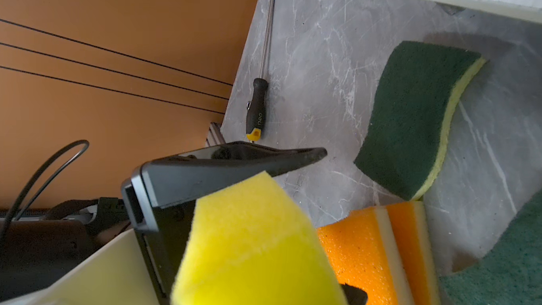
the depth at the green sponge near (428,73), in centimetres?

The range from the camera to the green sponge near (428,73) is 20.4 centimetres.

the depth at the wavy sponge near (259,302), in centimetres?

The range from the camera to the wavy sponge near (259,302) is 5.5 centimetres.

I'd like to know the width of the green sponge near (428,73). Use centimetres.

The real width of the green sponge near (428,73) is roughly 6.7 centimetres.

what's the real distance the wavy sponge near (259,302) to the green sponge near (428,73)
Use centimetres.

The distance separating the wavy sponge near (259,302) and the green sponge near (428,73) is roughly 20.7 centimetres.

